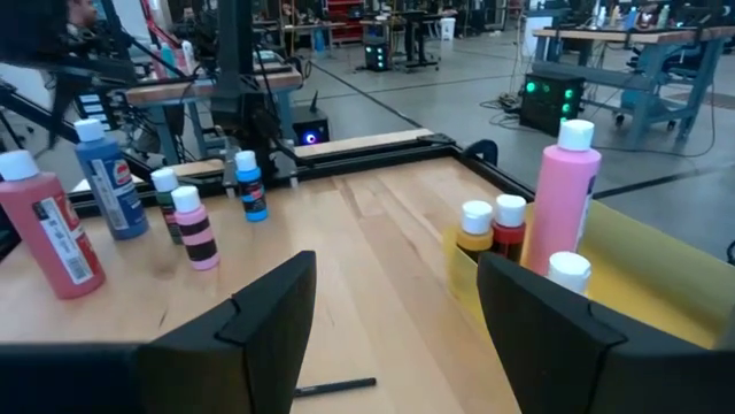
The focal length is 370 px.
To slide the pink bottle at x=570, y=162 toward the white cap at x=18, y=168, which way do I push it, right or left, from the camera's view?

left

Does the right half of the photo contain more or less of the pink bottle at x=570, y=162 than the left half?

more

Taking the white cap at x=18, y=168 as zero, is the gripper's sideways error toward the camera's left or right?

right

